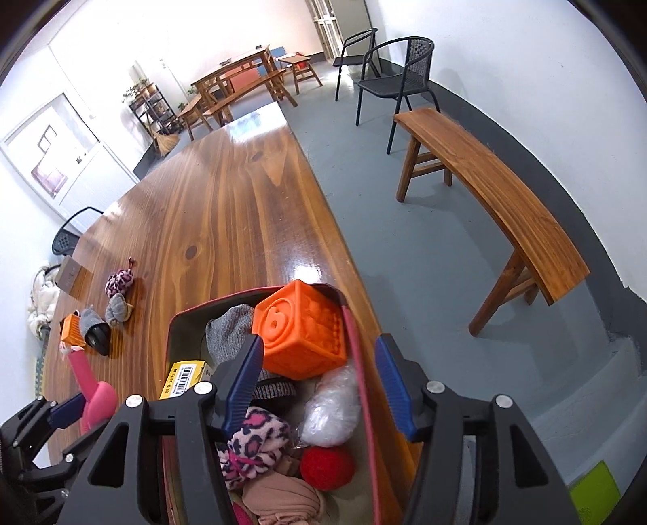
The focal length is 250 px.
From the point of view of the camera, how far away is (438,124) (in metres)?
0.81

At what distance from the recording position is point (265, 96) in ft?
8.79

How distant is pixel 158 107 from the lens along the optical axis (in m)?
2.62

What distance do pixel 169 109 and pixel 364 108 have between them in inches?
128.26

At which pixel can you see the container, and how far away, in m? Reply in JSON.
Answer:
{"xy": [356, 347], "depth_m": 0.158}

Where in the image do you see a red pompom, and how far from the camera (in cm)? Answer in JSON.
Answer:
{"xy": [328, 465], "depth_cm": 13.6}

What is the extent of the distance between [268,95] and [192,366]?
3.59 m

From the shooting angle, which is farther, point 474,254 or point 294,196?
point 474,254

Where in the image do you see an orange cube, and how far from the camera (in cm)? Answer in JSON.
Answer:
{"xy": [301, 329], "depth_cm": 15.4}

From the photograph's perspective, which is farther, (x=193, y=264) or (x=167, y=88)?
(x=167, y=88)

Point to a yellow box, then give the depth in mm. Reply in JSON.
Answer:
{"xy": [182, 378], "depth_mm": 178}

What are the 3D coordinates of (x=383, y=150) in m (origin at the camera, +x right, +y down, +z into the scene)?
(0.436, -0.834, 1.480)

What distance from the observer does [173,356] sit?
0.658ft

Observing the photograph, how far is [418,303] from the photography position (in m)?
0.96

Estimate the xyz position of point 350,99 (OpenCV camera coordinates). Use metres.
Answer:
(0.325, -1.773, 2.032)

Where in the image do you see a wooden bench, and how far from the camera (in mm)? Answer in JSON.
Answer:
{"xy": [497, 190], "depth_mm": 589}

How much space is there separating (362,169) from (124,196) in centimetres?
129.9

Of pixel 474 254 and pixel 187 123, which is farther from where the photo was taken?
pixel 187 123

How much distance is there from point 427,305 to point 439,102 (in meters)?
1.78

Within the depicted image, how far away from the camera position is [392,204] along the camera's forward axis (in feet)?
4.07

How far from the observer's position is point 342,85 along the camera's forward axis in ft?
7.51

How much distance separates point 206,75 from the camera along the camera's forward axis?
204.7 centimetres
